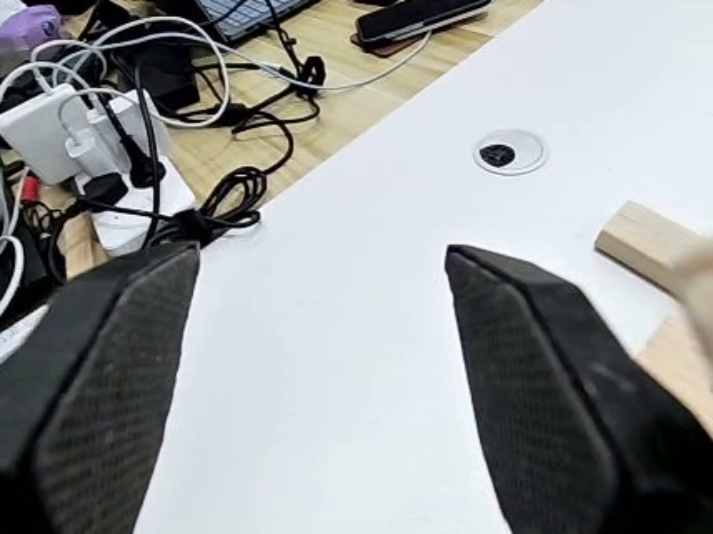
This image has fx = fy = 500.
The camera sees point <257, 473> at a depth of 30.1 cm.
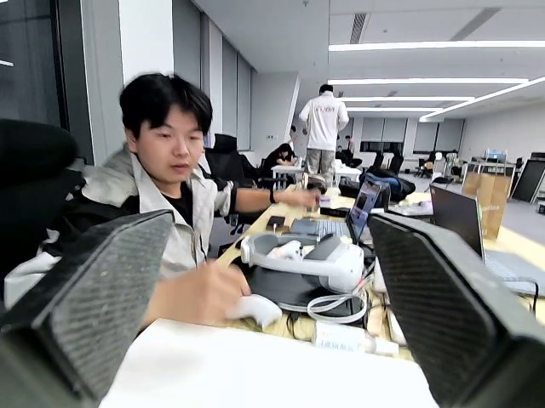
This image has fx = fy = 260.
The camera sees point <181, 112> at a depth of 51.3 cm.
